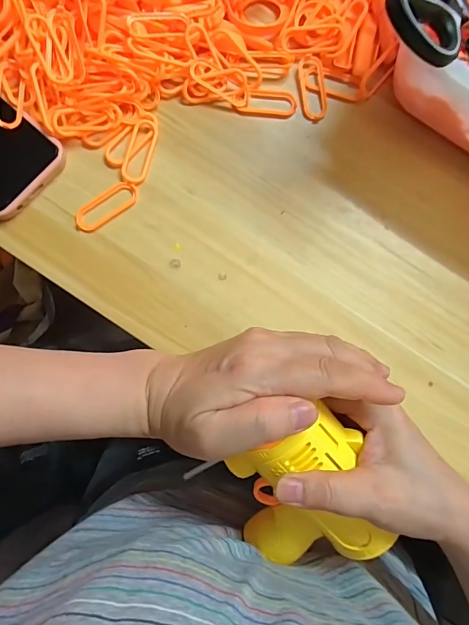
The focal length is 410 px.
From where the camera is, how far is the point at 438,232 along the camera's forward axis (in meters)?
0.349

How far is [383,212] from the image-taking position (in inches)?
13.68

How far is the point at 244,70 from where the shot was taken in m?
0.343

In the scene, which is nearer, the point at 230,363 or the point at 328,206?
the point at 230,363

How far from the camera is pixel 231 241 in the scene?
0.338 meters

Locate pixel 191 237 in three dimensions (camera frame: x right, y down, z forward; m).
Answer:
(-0.035, -0.061, 0.337)

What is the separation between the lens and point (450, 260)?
34.9cm

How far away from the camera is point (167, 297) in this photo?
329 mm

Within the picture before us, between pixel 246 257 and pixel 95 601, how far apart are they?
243 millimetres

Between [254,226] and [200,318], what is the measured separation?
8.8cm

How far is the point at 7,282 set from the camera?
55.6cm

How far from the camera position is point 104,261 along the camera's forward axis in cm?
32.9

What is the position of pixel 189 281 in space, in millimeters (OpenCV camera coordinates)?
(-36, -25, 332)

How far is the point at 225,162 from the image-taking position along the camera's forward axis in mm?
343

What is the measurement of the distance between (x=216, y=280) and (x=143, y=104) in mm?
159

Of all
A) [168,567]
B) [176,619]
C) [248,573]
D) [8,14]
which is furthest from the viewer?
[8,14]

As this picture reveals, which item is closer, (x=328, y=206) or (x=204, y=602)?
(x=204, y=602)

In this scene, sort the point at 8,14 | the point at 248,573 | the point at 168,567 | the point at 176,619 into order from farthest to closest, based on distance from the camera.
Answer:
the point at 8,14, the point at 248,573, the point at 168,567, the point at 176,619

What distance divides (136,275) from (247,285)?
9.0 cm

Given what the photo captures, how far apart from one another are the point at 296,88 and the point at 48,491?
52.7 centimetres

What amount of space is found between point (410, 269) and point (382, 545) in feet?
0.678

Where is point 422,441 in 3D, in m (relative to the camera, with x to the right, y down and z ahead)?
(0.113, 0.077, 0.248)

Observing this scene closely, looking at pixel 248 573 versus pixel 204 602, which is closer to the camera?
pixel 204 602
